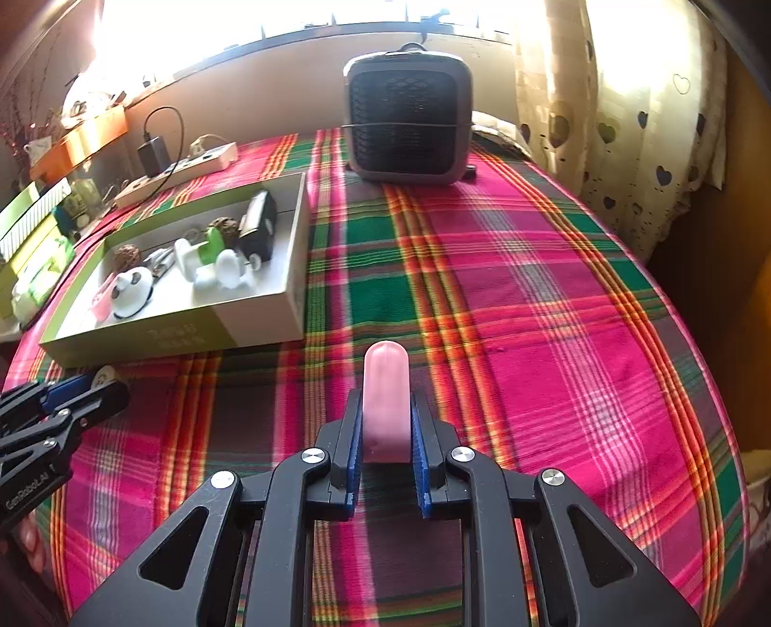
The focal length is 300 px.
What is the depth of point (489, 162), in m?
0.321
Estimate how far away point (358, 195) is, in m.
0.254
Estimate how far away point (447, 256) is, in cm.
19.2
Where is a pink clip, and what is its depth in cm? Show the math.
Pixel: (385, 400)
Opposite edges: (386, 341), (386, 463)
Span in the image = 463 - 341 = 122 px
Actual span ≈ 4.8 cm
Distance = focal length × actual span / span in the image = 300 × 4.8 / 122 = 11.8 cm
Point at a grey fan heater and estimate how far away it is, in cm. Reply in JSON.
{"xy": [410, 120], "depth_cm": 20.9}
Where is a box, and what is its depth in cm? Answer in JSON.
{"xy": [260, 323], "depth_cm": 13.6}
